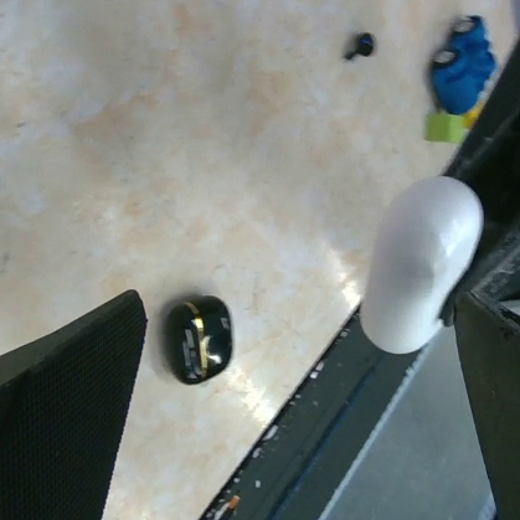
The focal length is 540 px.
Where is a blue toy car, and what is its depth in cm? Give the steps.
Location: (463, 61)
Edge pixels: (440, 107), (484, 23)
Span in pixels = √((484 − 440)² + (107 − 23)²) = 95 px
Actual span ≈ 9.3 cm
Distance = focal length × actual span ÷ span in pixels = 540 × 9.3 ÷ 95 = 52.9 cm
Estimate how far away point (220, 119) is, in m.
0.342
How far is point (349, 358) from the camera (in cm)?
47.4
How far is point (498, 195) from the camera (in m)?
0.209
